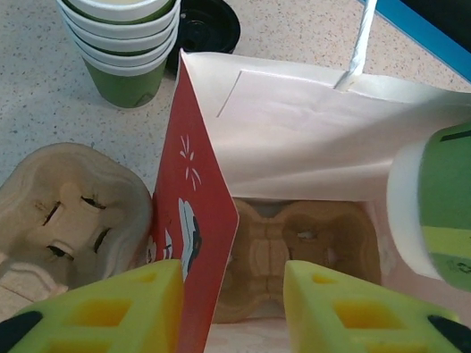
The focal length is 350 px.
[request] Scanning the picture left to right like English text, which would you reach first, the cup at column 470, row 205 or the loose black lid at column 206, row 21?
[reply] the loose black lid
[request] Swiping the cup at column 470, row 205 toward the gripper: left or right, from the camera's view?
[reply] left
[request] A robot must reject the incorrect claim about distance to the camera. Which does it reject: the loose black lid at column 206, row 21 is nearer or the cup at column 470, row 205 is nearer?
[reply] the loose black lid is nearer
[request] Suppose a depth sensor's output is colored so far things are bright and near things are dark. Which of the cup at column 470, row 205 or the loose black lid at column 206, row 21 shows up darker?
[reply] the cup
